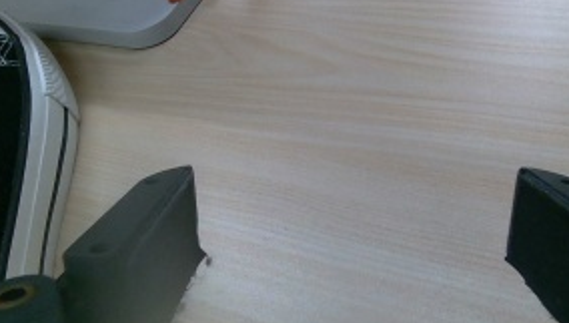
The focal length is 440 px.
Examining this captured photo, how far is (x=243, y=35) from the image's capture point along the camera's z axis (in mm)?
258

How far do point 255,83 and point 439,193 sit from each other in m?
0.11

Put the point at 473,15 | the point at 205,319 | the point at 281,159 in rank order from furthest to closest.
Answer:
the point at 473,15
the point at 281,159
the point at 205,319

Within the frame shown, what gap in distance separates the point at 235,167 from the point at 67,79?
0.393 ft

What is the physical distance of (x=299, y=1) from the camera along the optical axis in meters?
0.27

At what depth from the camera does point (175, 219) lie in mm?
88

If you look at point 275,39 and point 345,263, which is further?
point 275,39

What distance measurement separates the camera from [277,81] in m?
0.23

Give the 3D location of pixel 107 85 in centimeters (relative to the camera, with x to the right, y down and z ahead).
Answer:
(-9.9, -4.3, 25.2)

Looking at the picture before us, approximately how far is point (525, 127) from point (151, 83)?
19.3 centimetres

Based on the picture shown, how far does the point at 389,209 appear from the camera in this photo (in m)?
0.18

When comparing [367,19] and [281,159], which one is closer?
[281,159]

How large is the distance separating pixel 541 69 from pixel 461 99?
45 millimetres

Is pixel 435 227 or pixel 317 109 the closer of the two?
pixel 435 227

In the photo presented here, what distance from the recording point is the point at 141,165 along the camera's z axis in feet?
0.70

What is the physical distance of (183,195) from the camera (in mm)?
92

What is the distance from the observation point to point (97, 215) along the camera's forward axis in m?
0.20

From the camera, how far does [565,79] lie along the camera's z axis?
0.653 feet

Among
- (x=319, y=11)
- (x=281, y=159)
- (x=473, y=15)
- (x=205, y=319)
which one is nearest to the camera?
(x=205, y=319)

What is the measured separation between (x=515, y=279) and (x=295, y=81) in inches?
5.46

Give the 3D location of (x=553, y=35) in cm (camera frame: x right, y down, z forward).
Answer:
(14.0, -6.6, 21.7)

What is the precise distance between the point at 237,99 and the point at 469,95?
0.380 feet

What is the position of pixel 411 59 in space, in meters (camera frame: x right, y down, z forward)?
(0.067, -0.053, 0.224)
